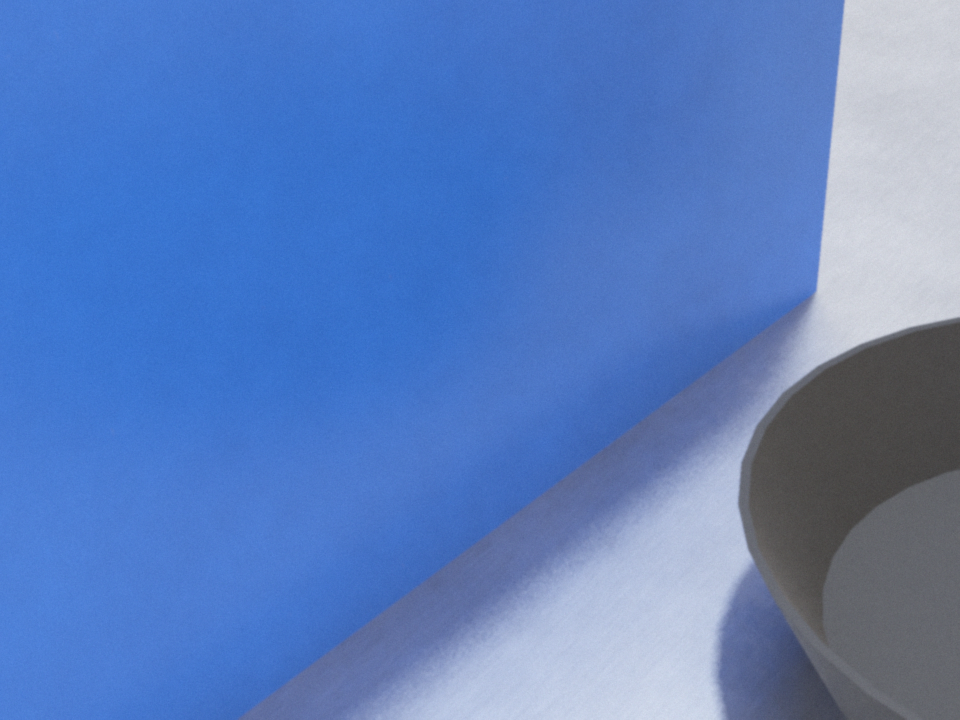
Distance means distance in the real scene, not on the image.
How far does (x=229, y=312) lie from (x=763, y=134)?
0.835 ft

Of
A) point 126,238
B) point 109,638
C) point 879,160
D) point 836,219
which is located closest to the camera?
point 126,238

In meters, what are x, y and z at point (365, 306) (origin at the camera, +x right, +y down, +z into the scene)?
(-0.031, -0.014, 0.470)

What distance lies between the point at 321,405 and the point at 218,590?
55mm

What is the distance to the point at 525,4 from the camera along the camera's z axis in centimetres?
48.3

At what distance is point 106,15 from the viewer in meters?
0.370

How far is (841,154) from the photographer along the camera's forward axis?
80.3 centimetres

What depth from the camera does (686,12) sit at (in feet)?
1.804

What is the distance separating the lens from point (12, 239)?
369 millimetres

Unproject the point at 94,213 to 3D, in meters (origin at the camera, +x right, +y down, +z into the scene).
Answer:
(-0.084, -0.032, 0.385)

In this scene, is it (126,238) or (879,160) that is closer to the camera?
(126,238)

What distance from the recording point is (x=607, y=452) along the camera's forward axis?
23.45 inches

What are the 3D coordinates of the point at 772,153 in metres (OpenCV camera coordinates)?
(0.104, -0.073, 0.625)

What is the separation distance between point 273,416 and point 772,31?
0.798 feet

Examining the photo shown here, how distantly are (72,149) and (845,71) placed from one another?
592 mm

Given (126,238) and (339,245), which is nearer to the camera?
(126,238)

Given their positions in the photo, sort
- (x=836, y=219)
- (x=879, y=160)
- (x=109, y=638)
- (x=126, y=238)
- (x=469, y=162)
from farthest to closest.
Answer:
(x=879, y=160), (x=836, y=219), (x=469, y=162), (x=109, y=638), (x=126, y=238)

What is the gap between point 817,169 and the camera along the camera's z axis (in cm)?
65.8

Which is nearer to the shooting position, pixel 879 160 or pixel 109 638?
pixel 109 638

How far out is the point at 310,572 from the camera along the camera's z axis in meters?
0.489

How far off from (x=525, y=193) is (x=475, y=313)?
3.8 cm

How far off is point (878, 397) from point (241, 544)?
220 mm

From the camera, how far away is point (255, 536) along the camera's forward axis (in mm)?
465
